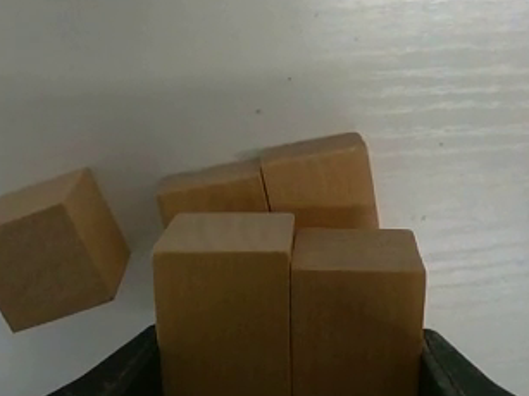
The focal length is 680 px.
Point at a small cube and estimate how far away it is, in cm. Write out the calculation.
Pixel: (224, 188)
Edge pixels: (157, 199), (263, 185)
Apparent span = sqrt((263 - 157)^2 + (199 - 185)^2) = 107 px
Real span: about 2.4 cm
Depth = focal length * real span / apparent span = 680 * 2.4 / 107 = 15.3 cm
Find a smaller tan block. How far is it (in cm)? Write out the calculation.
Pixel: (321, 178)
Edge pixels: (268, 197), (371, 178)
Apparent span = sqrt((371 - 268)^2 + (197 - 178)^2) = 105 px
Real span: about 2.4 cm
Depth = focal length * real span / apparent span = 680 * 2.4 / 105 = 15.5 cm
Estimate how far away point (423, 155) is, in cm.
16.8
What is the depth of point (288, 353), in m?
0.128
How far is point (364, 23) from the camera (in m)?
0.154
